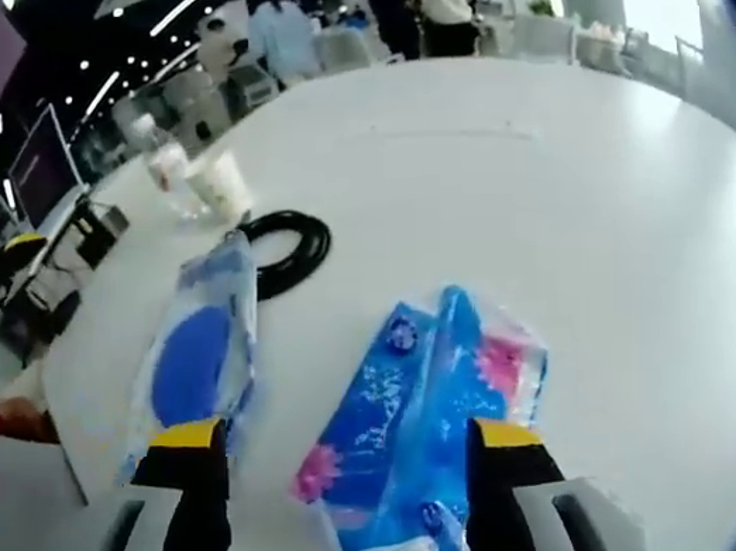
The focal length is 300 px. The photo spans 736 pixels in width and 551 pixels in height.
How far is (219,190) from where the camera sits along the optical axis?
12.08 inches

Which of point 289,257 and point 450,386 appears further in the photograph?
point 289,257

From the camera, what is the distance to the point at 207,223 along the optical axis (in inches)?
14.02

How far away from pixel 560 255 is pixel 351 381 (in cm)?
17.1

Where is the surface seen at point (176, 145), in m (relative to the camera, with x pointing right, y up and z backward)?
(-0.256, 0.184, -0.322)

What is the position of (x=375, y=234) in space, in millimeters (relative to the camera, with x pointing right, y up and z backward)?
(7, 34, -249)

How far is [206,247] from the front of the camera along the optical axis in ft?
1.037

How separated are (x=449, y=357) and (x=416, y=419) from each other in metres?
0.033

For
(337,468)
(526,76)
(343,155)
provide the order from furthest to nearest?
(526,76)
(343,155)
(337,468)

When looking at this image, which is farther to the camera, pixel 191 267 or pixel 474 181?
pixel 474 181

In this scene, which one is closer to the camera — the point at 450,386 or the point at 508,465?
the point at 508,465

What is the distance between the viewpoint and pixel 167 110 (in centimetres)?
349.6

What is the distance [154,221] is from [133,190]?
4.997 ft

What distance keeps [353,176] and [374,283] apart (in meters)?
0.161

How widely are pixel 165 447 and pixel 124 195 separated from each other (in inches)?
80.10

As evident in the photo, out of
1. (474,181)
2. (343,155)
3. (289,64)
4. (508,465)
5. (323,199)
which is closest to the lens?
(508,465)

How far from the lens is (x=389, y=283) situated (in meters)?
0.211

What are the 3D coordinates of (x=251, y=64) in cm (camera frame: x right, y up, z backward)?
(-103.4, 202.3, -214.6)

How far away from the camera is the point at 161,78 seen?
3162mm

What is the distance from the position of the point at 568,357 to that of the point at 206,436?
0.601ft

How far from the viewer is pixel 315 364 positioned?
0.601ft

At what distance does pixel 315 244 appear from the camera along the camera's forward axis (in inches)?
9.82

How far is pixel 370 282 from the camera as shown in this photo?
0.216 metres
